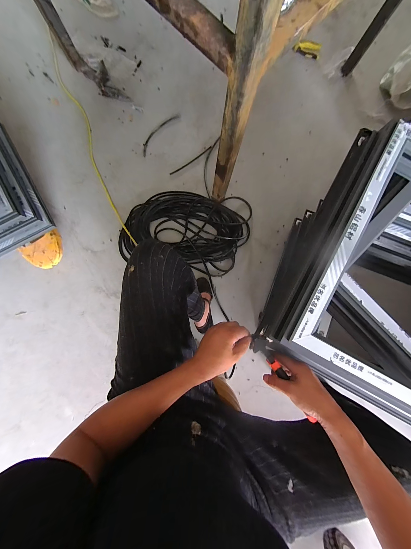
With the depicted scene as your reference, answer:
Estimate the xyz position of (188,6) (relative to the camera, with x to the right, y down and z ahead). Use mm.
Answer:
(-32, -508, 369)

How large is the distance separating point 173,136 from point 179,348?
973mm

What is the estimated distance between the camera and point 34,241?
81.7cm

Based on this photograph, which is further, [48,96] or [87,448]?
[48,96]

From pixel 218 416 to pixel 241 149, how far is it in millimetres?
1043

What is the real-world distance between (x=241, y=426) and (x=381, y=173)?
570 mm

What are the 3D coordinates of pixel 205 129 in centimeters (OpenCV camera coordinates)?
(0.2, -69.6, 93.5)

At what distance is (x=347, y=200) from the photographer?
393 millimetres

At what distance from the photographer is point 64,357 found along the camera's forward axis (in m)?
0.852

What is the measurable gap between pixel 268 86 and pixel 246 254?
826 millimetres

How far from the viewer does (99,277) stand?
89.6 cm

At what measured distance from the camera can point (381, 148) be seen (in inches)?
14.88

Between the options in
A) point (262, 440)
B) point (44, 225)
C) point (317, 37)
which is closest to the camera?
point (262, 440)

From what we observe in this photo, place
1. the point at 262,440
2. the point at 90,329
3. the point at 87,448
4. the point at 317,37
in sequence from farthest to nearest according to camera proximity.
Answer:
the point at 317,37 > the point at 90,329 > the point at 262,440 > the point at 87,448

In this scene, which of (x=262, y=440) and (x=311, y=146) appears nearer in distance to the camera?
(x=262, y=440)

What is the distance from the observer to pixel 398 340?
0.430 m

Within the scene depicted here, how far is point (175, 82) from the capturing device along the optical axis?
0.941 metres

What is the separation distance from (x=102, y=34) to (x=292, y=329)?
60.62 inches

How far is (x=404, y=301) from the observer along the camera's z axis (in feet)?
3.093

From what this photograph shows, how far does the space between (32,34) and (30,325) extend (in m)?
1.352

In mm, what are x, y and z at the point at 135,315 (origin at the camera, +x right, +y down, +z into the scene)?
(-131, 76, 363)

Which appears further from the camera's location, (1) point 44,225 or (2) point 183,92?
(2) point 183,92

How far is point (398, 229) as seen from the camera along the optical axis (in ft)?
2.003
